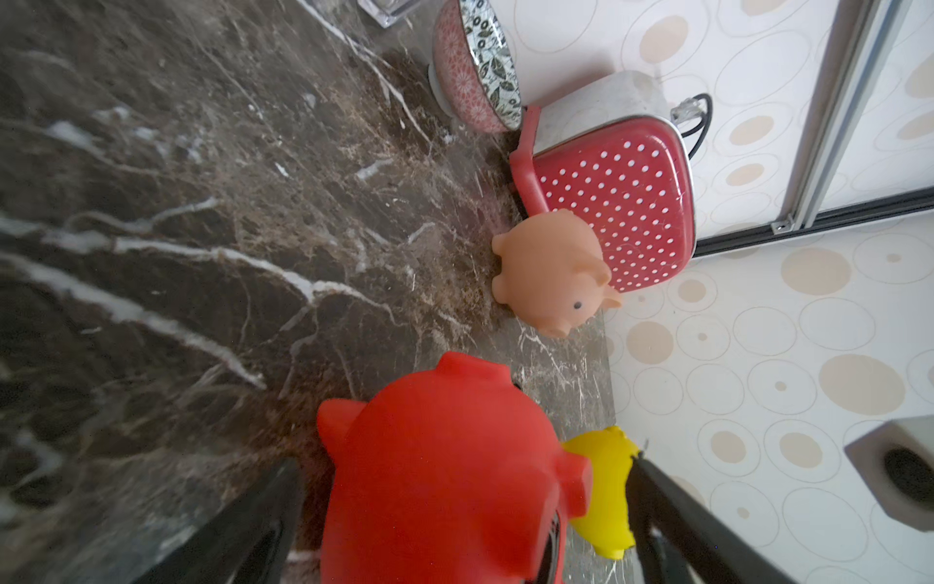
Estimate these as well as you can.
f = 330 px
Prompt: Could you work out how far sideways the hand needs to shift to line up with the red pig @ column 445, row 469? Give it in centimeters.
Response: left by 0.6 cm

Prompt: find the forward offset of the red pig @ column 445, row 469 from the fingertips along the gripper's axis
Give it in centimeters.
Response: around 0.8 cm

